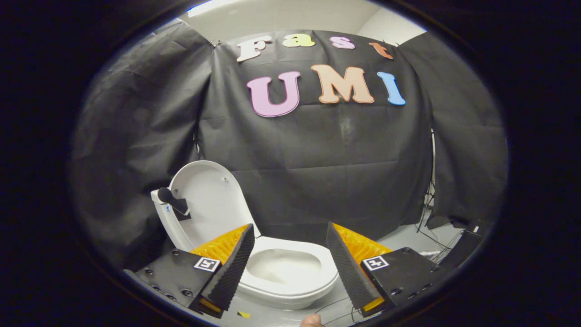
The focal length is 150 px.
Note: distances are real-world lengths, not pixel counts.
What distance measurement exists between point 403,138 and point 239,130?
0.880m

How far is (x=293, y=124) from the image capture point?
68.1 centimetres

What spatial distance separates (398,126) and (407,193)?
439 mm

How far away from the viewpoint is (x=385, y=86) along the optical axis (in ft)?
2.046

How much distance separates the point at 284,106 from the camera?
679 millimetres

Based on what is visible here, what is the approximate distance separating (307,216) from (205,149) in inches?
25.93

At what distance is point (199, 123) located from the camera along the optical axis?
0.694m

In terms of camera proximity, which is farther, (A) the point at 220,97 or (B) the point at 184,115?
(A) the point at 220,97

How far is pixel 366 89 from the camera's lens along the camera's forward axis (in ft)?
2.071

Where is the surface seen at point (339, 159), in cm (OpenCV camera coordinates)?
(20.7, -5.4, 66.1)

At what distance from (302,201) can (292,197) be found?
0.050m

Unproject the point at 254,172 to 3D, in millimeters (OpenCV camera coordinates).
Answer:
(-190, 18, 693)

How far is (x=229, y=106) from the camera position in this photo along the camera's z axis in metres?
0.711

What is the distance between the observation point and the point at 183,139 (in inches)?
22.34

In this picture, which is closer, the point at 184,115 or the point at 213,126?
the point at 184,115

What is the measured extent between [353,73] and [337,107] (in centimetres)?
30.4

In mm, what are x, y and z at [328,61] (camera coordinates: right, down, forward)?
(205, -729, 637)

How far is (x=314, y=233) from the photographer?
0.677 metres

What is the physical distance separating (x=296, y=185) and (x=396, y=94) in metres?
0.848

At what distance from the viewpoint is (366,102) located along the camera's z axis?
0.640 m
